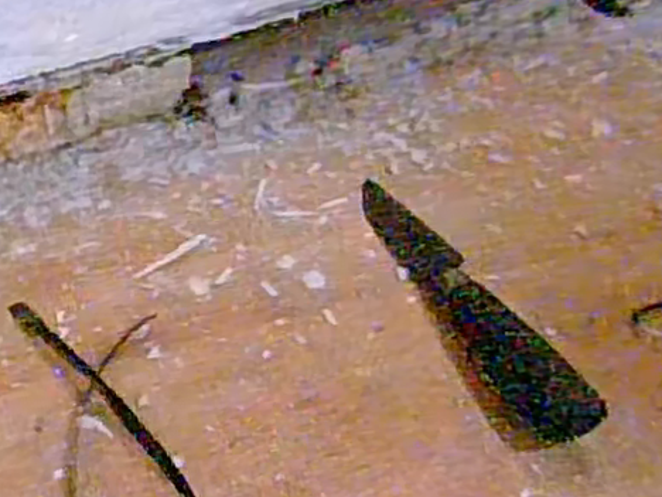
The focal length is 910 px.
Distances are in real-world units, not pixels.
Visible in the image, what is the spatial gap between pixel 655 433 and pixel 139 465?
0.253m

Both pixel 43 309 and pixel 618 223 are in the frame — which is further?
pixel 618 223

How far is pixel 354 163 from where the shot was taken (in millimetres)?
593

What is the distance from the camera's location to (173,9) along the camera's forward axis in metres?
0.605

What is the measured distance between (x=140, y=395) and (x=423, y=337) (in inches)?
6.17

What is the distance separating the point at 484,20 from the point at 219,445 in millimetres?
403

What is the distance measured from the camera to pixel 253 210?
0.550m

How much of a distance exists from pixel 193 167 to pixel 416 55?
192 millimetres

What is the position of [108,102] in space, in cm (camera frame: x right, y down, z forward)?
(-13.8, -9.0, 55.7)

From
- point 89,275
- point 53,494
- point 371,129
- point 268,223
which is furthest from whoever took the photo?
point 371,129

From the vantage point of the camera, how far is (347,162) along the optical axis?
0.593 m

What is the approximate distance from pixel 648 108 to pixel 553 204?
0.123 meters

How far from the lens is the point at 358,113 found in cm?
63.0

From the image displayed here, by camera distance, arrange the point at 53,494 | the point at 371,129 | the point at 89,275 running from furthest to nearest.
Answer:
the point at 371,129 > the point at 89,275 > the point at 53,494

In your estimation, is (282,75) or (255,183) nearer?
(255,183)

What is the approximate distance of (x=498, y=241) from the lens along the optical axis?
0.566 metres

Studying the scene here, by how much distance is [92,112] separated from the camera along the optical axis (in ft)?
1.824

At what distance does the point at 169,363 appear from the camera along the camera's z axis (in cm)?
45.9

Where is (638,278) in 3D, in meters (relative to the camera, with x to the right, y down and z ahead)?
(0.168, 0.019, 0.552)

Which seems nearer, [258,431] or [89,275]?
[258,431]

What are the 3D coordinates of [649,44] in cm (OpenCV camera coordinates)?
(22.2, -14.2, 73.0)

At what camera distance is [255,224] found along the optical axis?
0.543 meters

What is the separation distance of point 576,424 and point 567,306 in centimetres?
8.3
